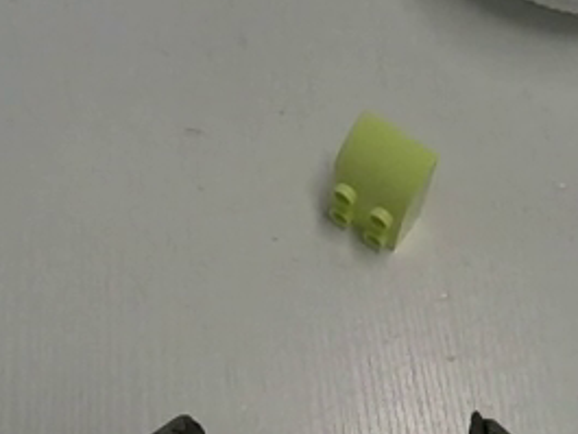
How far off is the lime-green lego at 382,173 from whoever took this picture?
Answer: 0.303 m.
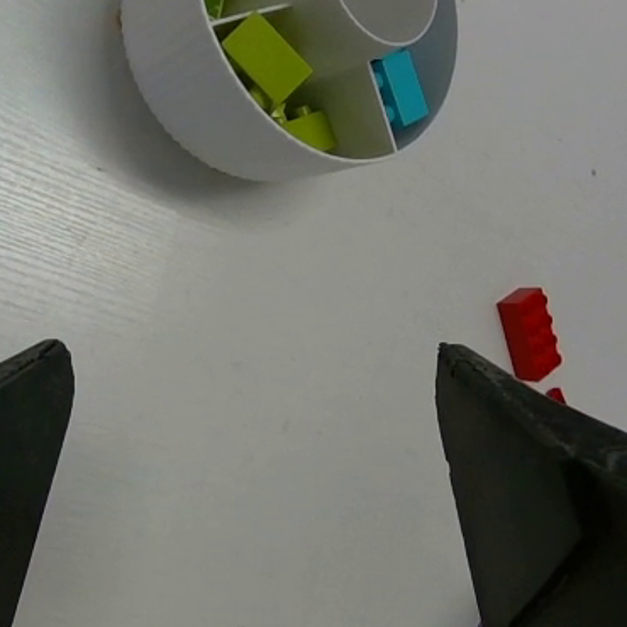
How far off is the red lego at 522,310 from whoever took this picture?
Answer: 0.480 m.
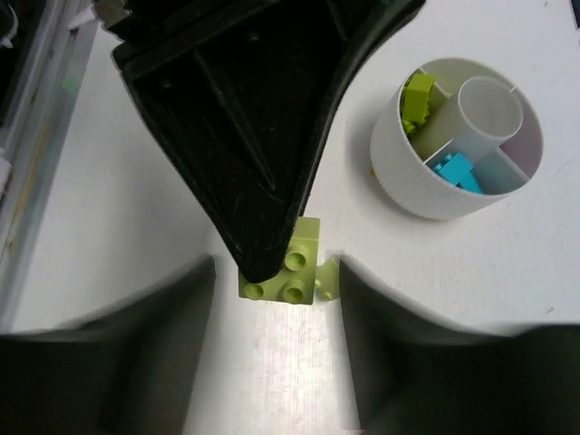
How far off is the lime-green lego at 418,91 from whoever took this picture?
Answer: 0.321 m.
